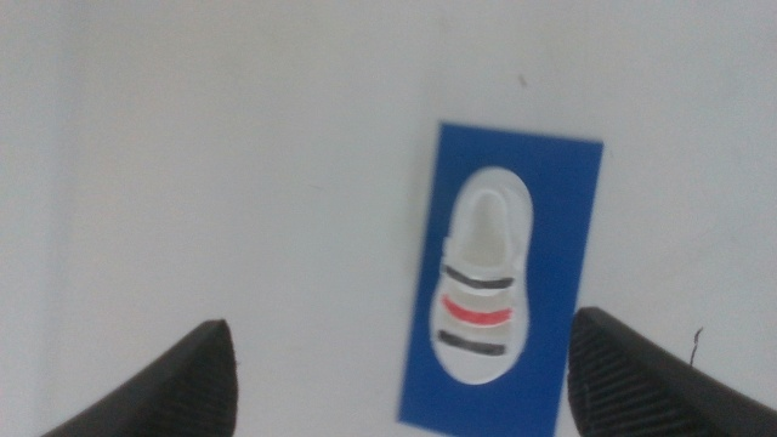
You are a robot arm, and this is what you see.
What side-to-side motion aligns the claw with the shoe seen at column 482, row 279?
50 mm right.
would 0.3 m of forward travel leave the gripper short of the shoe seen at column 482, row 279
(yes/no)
No.
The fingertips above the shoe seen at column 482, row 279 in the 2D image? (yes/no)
No.
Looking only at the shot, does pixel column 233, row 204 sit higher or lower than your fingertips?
Higher.
